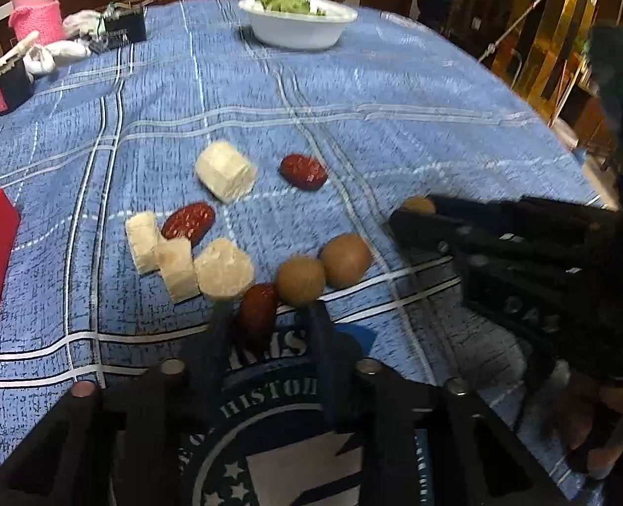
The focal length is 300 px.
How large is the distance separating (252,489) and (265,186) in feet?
0.501

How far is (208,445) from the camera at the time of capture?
9.0 centimetres

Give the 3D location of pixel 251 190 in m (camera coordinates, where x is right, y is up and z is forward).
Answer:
(-0.034, 0.035, 0.168)

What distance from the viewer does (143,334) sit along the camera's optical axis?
113 mm

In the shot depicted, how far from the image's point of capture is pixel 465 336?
0.139 m

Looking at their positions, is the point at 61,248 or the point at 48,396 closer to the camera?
the point at 48,396

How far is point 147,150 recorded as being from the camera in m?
0.171

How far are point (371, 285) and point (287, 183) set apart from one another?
0.253ft

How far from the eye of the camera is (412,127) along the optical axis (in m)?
0.239

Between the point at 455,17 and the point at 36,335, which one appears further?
the point at 455,17

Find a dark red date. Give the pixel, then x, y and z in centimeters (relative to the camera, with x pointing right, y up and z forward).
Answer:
[256,307], at (-2.1, -2.2, 11.8)

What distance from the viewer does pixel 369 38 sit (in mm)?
383

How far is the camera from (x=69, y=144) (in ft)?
0.549

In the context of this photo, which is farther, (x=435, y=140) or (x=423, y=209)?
(x=435, y=140)

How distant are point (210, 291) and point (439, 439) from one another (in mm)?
97

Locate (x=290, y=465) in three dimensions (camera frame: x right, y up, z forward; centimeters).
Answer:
(-0.5, -8.1, 9.6)

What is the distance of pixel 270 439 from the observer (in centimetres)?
9.9

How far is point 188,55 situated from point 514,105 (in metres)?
0.445
